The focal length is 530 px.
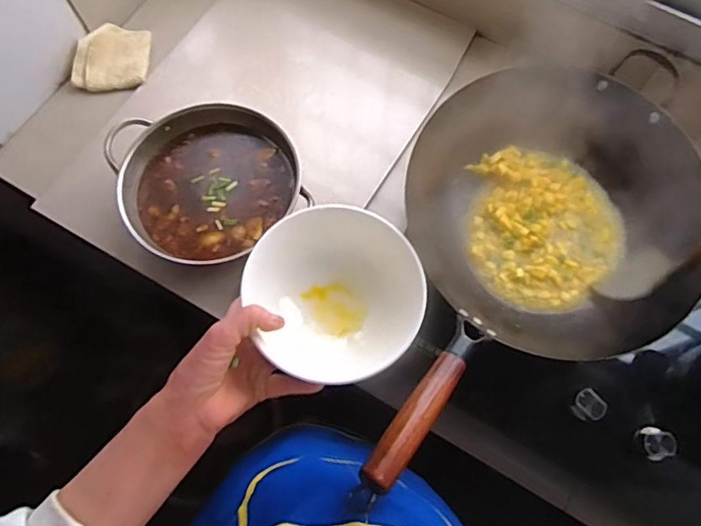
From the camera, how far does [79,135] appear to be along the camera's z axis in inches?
30.67

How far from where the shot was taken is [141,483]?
39.1 cm

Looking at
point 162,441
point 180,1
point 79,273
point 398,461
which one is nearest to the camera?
point 162,441

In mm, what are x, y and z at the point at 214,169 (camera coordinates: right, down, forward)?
(-182, -126, 712)

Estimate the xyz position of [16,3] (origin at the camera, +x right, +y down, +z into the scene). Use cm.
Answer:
(-41.7, -32.5, 67.0)

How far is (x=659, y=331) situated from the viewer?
56.0 centimetres

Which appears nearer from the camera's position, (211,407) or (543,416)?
(211,407)

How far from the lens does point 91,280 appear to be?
1244 millimetres

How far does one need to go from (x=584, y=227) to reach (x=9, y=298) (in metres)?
1.170

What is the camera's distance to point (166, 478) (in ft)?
1.321

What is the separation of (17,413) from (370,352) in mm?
1053

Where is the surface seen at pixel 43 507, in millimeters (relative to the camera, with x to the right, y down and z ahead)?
(-217, 173, 392)

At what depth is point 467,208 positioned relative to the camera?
28.03 inches

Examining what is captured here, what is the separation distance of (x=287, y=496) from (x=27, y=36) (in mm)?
661

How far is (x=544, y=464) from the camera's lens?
2.965 feet

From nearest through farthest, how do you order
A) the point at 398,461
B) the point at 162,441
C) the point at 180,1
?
the point at 162,441 → the point at 398,461 → the point at 180,1

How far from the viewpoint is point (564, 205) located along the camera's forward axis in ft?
2.340

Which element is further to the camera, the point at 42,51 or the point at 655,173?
the point at 42,51

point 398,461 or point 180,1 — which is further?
point 180,1

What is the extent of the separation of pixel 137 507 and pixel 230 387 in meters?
0.103

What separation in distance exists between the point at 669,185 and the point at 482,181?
0.746 feet

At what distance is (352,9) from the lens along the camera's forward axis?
89.5 centimetres

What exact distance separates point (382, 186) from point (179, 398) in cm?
45.1
